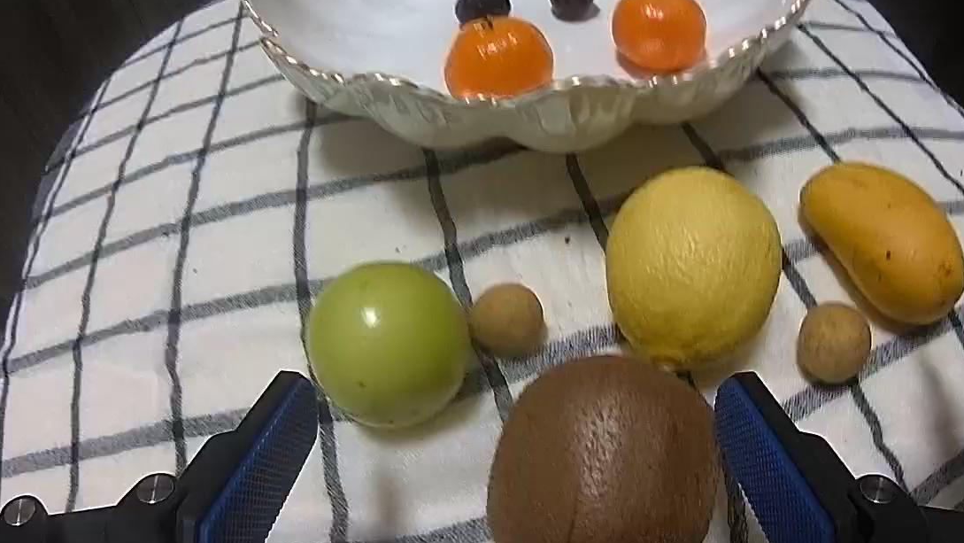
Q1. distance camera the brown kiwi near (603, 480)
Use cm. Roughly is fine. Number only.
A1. 11

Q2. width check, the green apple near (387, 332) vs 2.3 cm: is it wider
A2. yep

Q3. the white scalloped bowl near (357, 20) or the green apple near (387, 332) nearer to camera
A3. green apple

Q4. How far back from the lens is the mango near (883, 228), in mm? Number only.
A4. 159

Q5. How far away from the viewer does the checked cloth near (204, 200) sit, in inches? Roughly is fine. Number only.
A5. 9

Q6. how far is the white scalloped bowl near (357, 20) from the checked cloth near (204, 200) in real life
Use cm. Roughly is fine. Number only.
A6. 14

